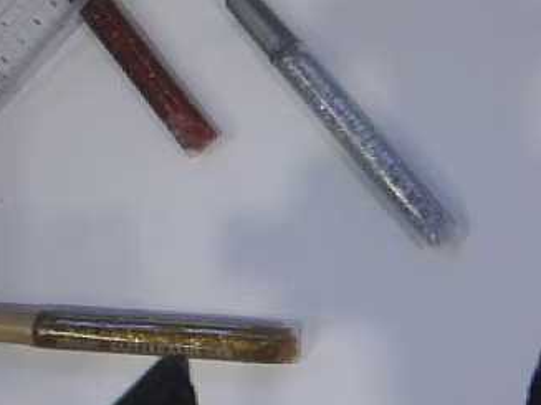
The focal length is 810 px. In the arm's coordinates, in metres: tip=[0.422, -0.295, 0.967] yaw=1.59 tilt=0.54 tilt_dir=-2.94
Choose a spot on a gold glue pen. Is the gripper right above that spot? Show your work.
Gold glue pen: at (129, 334)
Going straight down, the gripper lands at: (400, 321)
Gap right in the picture ≈ -0.099 m
Gap up in the picture ≈ -0.004 m
Picture right, in the arm's axes = (cos(yaw), sin(yaw)) = (cos(1.59), sin(1.59)) = (-0.019, 1.000)
Picture up, in the arm's axes = (-sin(yaw), cos(yaw)) = (-1.000, -0.019)
Move = gap right × picture right + gap up × picture up = -0.099 × (-0.019, 1.000) + (-0.004) × (-1.000, -0.019) = (0.006, -0.099) m
New position = tip + move = (0.422, -0.295) + (0.006, -0.099) = (0.428, -0.394) m
Length of the move = √(0.006² + (-0.099)²) = 0.099 m
Lined up (within 0.02 m)? 0.099 ≥ 0.02, so no
